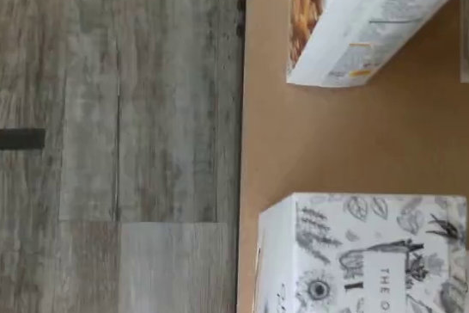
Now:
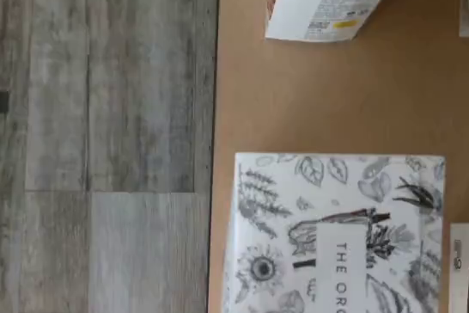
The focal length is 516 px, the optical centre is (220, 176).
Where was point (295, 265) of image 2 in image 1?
[345, 286]
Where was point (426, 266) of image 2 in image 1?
[453, 287]
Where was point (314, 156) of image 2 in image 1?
[358, 196]
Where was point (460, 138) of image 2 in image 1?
[463, 174]
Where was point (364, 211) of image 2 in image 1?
[402, 241]
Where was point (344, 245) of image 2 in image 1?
[387, 270]
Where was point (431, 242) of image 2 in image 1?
[457, 267]
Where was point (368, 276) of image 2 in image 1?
[407, 295]
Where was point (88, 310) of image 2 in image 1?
out of view
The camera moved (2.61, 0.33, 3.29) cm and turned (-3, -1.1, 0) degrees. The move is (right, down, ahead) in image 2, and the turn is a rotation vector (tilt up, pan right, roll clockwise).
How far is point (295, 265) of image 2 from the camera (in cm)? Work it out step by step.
Match in image 1: (345, 286)
Lens distortion: small
Without the rotation = (345, 286) rotated by (3, 1.1, 0) degrees = (354, 258)
Disparity in x = 354 - 295 = 59 px
Pixels from centre = 354 - 220 = 134 px
Depth = (focal length * move right - pixels from centre * move ahead) / disparity = (516 * 2.61 - 134 * 3.29) / 59 = (1346.76 - 440.86) / 59 = 905.9 / 59 = 15.4 cm
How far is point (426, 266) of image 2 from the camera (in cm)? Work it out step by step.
Match in image 1: (453, 287)
Lens distortion: small
Without the rotation = (453, 287) rotated by (3, 1.1, 0) degrees = (463, 260)
Disparity in x = 463 - 426 = 37 px
Pixels from centre = 463 - 220 = 243 px
Depth = (focal length * move right - pixels from centre * move ahead) / disparity = (516 * 2.61 - 243 * 3.29) / 37 = (1346.76 - 799.47) / 37 = 547.29 / 37 = 14.8 cm
